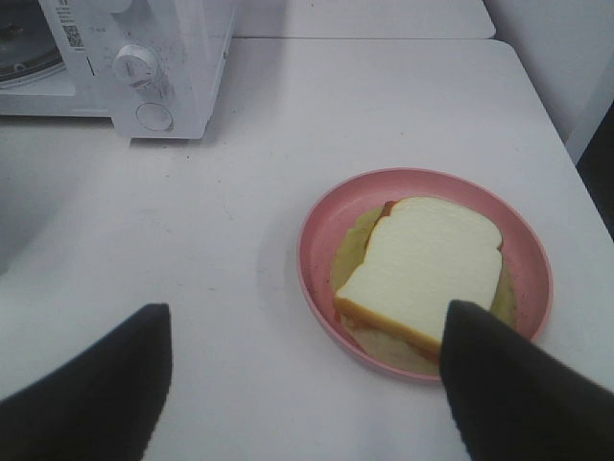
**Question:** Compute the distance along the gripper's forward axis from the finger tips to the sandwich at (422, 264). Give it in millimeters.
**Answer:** Roughly 228mm.

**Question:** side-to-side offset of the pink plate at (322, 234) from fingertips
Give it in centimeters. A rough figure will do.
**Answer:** Maybe 2cm to the right.

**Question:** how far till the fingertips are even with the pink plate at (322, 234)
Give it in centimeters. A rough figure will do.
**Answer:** About 30cm.

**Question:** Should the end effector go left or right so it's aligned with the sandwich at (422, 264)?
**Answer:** Pretty sure it's right.

